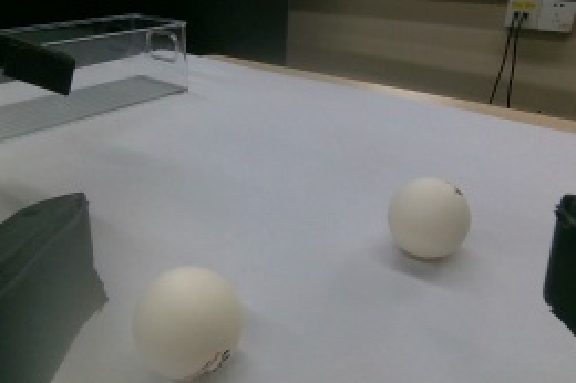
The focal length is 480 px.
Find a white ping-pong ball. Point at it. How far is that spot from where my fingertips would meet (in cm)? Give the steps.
Where the fingertips would meet: at (312, 206), depth ≈ 11.2 cm
White ping-pong ball: at (187, 313), depth ≈ 15.8 cm
Ahead = object depth − fingertip depth = 15.8 − 11.2 = 4.6 cm
Right of the fingertips ≈ -3.7 cm
Down from the fingertips ≈ 3.8 cm
Distance = √(ahead² + right² + down²) = √(4.6² + (-3.7)² + 3.8²) = 7.0 cm
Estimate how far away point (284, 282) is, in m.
0.23
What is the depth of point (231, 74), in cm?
58.1
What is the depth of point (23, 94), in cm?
39.0
